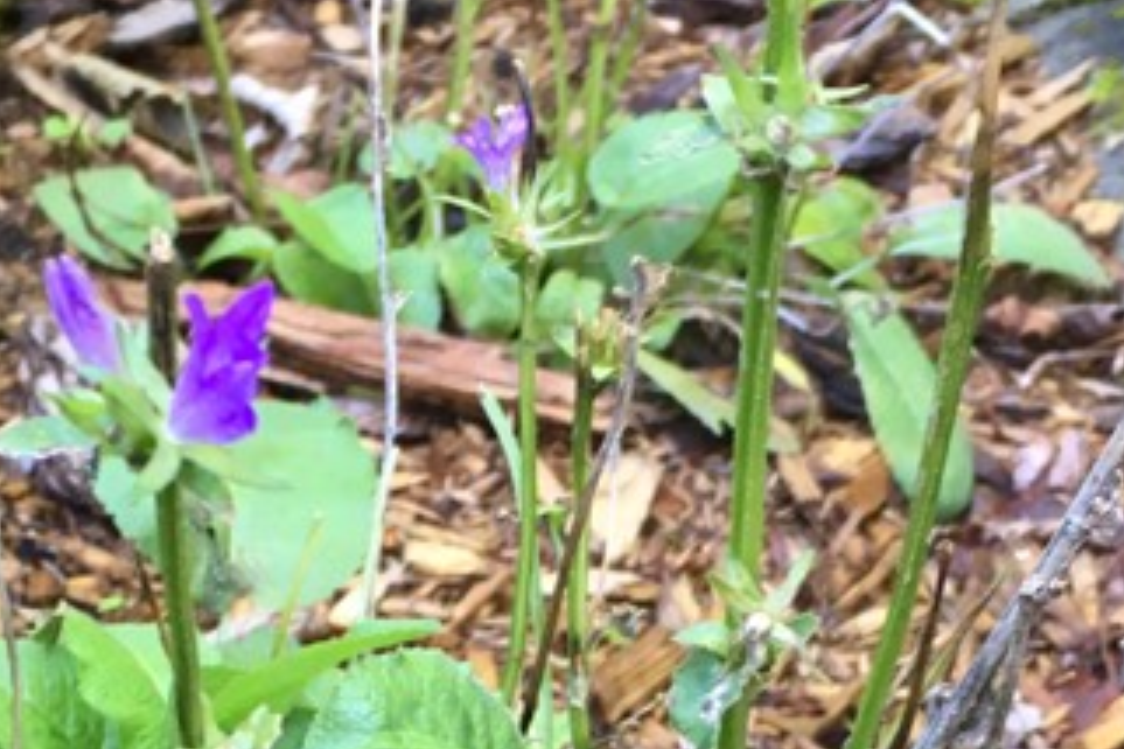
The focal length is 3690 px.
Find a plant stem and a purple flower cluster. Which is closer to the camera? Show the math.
Plant stem: at (758, 309), depth ~ 70.6 cm
Purple flower cluster: at (204, 355), depth ~ 60.9 cm
Depths: 60.9 < 70.6
Closer to the camera: purple flower cluster
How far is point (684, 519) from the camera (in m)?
1.303
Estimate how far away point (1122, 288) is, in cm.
135.3
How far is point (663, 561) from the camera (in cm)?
128.4
